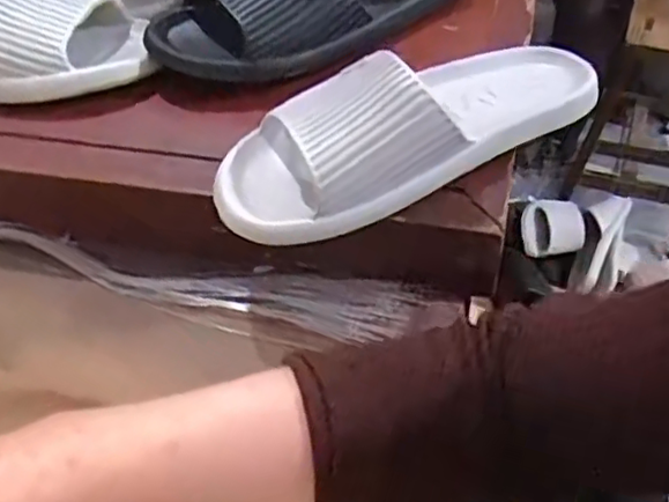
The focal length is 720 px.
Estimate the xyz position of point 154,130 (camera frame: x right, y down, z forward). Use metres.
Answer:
(-0.129, -0.088, 0.526)

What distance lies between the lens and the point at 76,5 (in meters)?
0.55

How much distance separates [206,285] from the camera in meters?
0.49

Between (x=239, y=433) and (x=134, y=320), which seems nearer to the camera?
(x=239, y=433)

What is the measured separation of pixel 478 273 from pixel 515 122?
0.342 ft

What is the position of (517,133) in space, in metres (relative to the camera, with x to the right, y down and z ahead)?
(0.121, -0.078, 0.465)

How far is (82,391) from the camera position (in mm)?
452

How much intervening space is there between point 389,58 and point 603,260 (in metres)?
1.12

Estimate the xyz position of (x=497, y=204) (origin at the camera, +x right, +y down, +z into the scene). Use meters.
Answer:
(0.106, -0.030, 0.456)

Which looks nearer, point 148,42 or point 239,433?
point 239,433

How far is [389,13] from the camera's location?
0.56 m

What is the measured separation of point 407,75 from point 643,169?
47.52 inches

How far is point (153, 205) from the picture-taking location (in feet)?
1.61

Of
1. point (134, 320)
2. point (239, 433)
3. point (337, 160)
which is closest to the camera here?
point (239, 433)

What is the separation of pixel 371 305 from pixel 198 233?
134mm

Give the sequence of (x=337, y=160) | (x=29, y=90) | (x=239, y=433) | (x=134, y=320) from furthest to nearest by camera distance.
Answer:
(x=29, y=90) > (x=134, y=320) > (x=337, y=160) > (x=239, y=433)

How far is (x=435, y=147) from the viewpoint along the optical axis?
42.1 cm

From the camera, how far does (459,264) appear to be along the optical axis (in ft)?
1.51

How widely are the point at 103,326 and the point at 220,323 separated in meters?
0.07

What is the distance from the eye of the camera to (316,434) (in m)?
0.31

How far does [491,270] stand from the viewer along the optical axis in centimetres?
45.6

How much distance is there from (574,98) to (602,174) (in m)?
1.15
